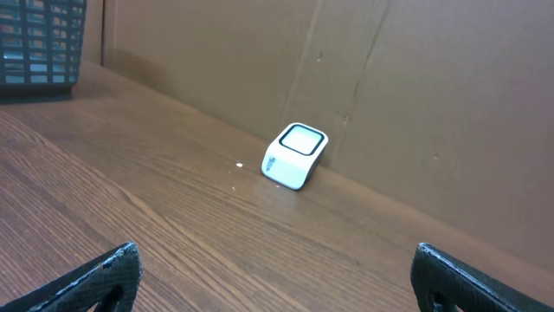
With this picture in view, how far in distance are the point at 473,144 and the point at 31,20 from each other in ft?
2.718

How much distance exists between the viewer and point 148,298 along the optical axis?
26.7cm

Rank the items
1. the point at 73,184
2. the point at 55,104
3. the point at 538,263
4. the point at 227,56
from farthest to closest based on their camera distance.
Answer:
the point at 227,56 → the point at 55,104 → the point at 538,263 → the point at 73,184

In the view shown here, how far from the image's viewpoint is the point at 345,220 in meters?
0.477

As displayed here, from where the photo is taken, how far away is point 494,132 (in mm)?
498

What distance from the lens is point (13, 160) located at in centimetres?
39.5

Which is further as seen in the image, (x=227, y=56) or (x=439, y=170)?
(x=227, y=56)

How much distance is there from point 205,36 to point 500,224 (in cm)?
78.2

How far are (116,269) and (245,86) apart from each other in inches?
26.30

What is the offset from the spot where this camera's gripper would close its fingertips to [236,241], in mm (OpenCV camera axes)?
(-49, 78, 271)

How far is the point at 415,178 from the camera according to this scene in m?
0.578

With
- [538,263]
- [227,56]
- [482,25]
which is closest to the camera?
[482,25]

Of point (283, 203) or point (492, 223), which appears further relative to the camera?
point (492, 223)

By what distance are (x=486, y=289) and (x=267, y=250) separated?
32.3 cm

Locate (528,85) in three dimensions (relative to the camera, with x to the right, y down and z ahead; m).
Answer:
(0.423, -0.116, 0.463)

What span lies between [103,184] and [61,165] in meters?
0.077

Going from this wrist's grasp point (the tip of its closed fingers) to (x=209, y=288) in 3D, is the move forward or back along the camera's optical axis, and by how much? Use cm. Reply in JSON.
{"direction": "forward", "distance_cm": 19.9}

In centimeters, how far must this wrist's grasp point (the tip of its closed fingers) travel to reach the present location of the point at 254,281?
24.8

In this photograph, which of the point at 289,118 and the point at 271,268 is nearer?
the point at 271,268

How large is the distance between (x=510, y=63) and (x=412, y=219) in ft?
1.038

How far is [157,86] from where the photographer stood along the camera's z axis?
86.4 cm

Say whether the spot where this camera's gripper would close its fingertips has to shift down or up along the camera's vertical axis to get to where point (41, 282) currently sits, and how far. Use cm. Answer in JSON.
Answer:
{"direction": "down", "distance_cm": 8.2}

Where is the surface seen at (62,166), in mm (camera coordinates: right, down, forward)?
(-313, 18, 412)

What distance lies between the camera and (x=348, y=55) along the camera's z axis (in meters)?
0.584

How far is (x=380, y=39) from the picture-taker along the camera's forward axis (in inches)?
21.62

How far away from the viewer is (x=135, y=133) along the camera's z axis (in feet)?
1.837

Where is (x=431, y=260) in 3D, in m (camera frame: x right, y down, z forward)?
(0.047, 0.032, 0.084)
